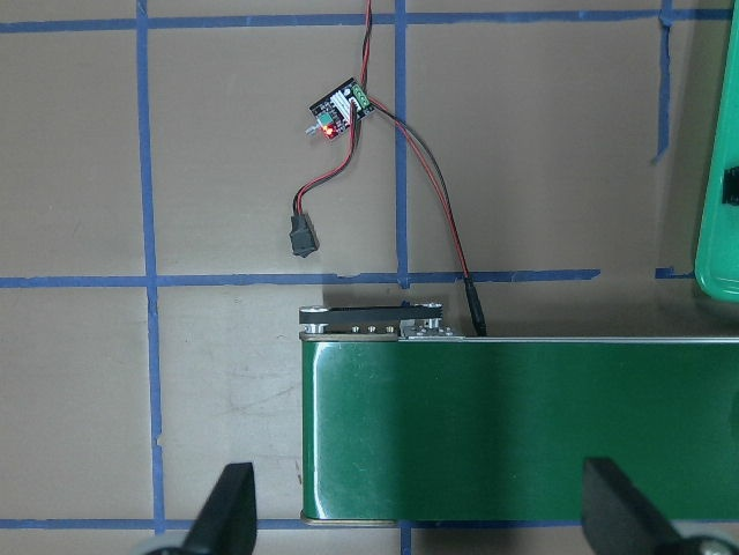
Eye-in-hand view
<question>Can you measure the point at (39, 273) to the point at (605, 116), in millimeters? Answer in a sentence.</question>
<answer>My estimate is 561 mm.</answer>
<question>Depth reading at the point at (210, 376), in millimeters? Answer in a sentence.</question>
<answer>I'd estimate 520 mm.</answer>
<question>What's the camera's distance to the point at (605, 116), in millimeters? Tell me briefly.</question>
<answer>Approximately 500 mm.</answer>
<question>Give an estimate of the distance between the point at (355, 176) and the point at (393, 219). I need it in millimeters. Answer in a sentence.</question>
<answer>The distance is about 54 mm.</answer>
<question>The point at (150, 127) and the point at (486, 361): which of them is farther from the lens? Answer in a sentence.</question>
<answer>That's the point at (150, 127).</answer>
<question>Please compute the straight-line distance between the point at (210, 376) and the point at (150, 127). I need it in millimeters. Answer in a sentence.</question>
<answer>I get 245 mm.</answer>
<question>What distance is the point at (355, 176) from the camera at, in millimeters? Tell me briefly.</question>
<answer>Maybe 508 mm.</answer>
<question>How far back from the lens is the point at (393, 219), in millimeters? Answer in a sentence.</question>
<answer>It's about 509 mm away.</answer>
